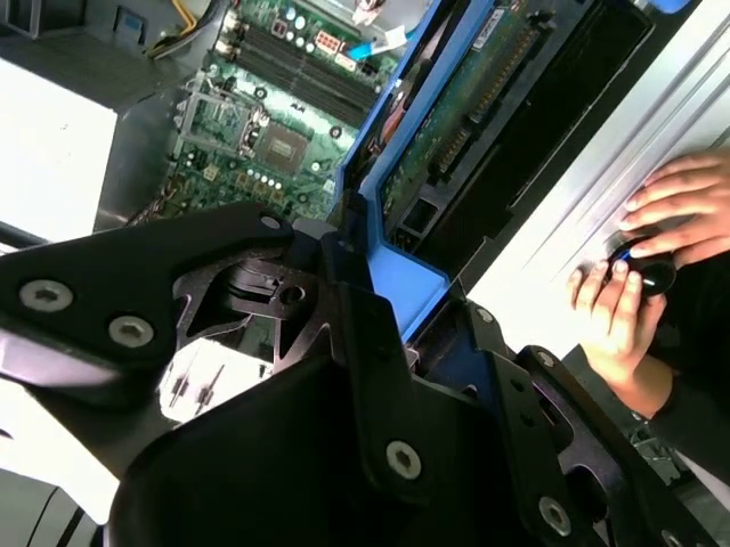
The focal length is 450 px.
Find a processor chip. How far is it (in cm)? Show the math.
Location: (282, 148)
Endpoints: (263, 139), (303, 159)
Span in the image = √((303 − 263)² + (159 − 139)²) = 45 px
Actual span ≈ 4.1 cm
Depth = focal length × actual span / span in the image = 450 × 4.1 / 45 = 41.0 cm
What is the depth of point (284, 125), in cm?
41.3
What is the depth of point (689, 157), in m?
0.429
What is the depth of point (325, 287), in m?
0.103
